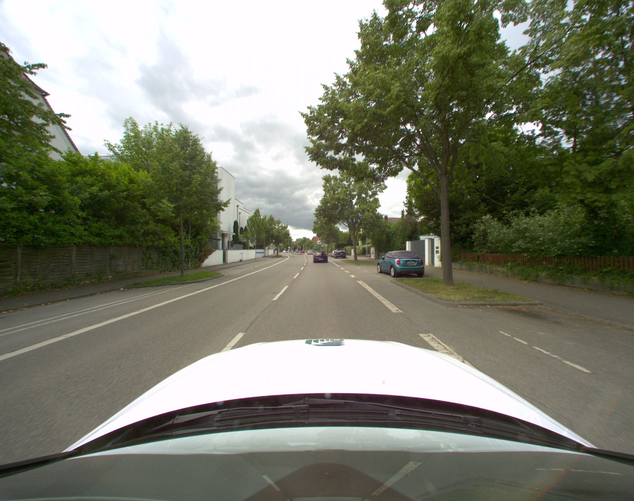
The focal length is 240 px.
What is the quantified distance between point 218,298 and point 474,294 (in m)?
7.98

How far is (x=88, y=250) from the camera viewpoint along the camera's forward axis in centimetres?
1076

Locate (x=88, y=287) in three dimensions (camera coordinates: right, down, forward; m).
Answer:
(-9.87, 1.60, 10.07)

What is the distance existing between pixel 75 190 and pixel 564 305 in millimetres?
16894

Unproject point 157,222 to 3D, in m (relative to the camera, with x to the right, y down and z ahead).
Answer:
(-10.85, -1.74, 15.71)

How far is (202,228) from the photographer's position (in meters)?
19.5

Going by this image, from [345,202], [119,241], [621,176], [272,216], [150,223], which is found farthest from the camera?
[272,216]

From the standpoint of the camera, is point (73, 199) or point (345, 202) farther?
point (345, 202)

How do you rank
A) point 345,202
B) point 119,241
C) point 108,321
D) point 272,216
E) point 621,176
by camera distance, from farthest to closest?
1. point 272,216
2. point 345,202
3. point 119,241
4. point 621,176
5. point 108,321

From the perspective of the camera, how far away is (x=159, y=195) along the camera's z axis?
11925 mm

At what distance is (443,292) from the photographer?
7.56m

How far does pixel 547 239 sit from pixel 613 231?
153 centimetres

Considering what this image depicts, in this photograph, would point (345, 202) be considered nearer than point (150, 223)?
No

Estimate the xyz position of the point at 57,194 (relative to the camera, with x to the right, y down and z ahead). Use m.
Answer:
(-10.12, -2.07, 9.10)

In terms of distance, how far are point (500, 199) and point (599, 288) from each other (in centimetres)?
959

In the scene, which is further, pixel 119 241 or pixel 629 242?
pixel 119 241

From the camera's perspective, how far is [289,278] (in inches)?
516

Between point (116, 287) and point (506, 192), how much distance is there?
69.7ft

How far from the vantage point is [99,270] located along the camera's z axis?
37.2ft

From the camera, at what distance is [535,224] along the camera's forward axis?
9.83 metres

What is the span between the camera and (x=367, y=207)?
2497 cm

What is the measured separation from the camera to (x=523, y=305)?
19.9 feet

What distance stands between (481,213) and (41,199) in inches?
776
